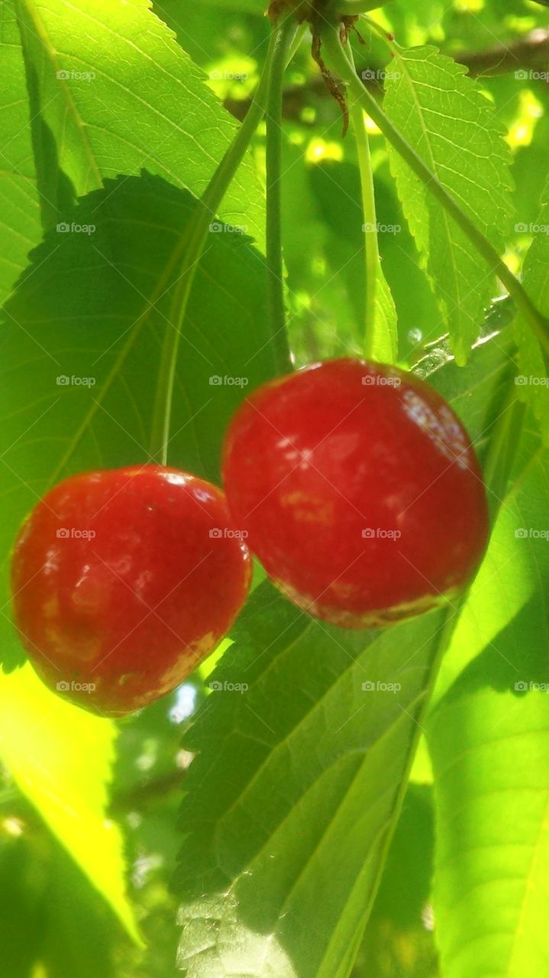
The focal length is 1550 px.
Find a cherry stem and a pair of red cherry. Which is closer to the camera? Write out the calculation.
Cherry stem: at (195, 254), depth ~ 15.0 cm
Pair of red cherry: at (289, 500), depth ~ 12.4 cm
Depths: 12.4 < 15.0
Closer: pair of red cherry
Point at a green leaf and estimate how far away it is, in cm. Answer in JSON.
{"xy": [460, 170], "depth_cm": 14.6}
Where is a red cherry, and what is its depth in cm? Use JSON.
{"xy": [356, 492], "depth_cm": 12.2}
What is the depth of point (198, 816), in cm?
15.0
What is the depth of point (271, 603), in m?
0.151
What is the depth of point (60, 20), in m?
0.151
